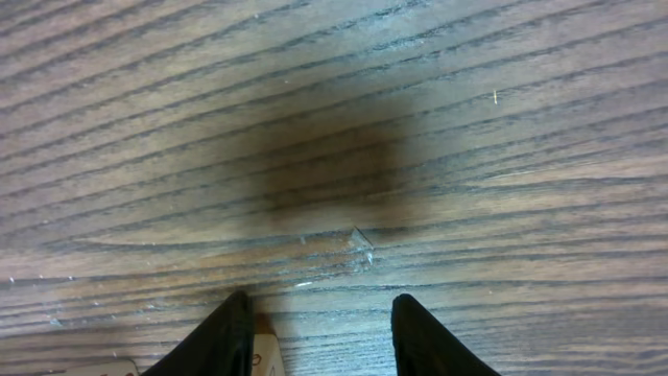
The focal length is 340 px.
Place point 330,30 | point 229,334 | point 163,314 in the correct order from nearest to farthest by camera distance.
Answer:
1. point 229,334
2. point 330,30
3. point 163,314

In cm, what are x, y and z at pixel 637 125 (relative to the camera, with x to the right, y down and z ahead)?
(9.6, -1.9, 10.5)

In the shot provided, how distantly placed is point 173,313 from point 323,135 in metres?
0.090

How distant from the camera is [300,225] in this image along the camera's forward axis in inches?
4.69

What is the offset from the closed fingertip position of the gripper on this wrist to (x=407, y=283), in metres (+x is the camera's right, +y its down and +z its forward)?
(0.028, 0.000, 0.027)

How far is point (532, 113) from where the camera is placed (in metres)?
0.106

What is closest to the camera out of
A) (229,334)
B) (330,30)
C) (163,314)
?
(229,334)

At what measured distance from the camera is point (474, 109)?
10.7 cm

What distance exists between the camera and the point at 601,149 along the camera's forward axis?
0.352ft

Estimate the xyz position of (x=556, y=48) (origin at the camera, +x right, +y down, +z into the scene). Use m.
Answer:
(0.068, -0.042, 0.102)

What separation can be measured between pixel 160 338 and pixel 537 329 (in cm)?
14.4

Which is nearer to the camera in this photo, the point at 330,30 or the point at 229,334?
the point at 229,334

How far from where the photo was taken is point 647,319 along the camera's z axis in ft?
0.390

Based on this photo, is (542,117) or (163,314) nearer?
(542,117)

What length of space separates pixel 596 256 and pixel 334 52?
112mm

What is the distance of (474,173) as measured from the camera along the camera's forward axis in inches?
4.39

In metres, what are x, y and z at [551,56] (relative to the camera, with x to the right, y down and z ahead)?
(0.067, -0.039, 0.102)

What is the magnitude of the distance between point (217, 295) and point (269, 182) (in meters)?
0.049

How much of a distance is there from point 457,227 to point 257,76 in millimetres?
84

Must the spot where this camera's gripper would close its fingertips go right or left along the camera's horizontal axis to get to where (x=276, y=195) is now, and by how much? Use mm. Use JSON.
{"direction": "left", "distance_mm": 19}

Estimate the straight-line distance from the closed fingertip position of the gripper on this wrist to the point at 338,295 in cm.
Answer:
3.0

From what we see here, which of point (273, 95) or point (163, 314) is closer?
point (273, 95)

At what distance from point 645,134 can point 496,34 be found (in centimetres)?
5.7

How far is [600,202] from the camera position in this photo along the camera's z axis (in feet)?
0.364

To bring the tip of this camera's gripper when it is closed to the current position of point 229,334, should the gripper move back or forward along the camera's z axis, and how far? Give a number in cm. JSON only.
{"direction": "back", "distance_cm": 2.0}

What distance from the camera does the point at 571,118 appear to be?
0.106 meters

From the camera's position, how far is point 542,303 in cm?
12.0
